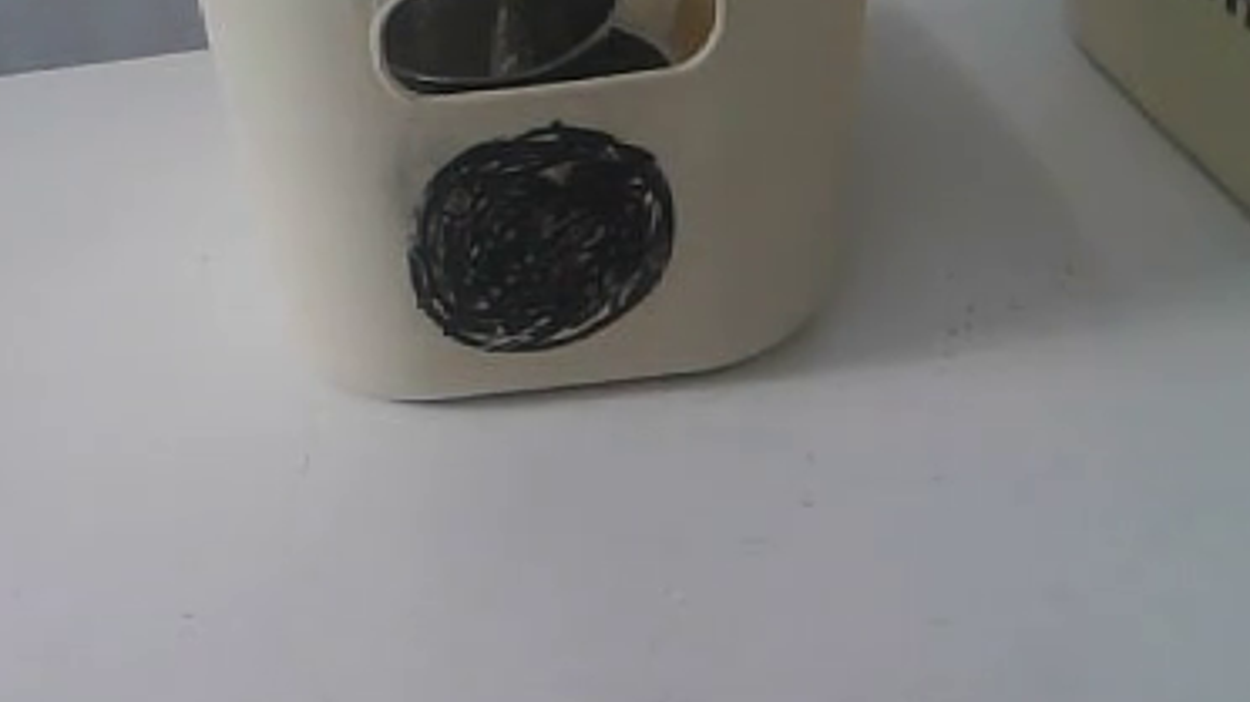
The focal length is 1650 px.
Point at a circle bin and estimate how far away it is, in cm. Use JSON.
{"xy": [798, 146], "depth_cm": 40.7}
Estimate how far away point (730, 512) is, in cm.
40.3
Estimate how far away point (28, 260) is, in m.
0.559
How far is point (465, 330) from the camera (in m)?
0.429
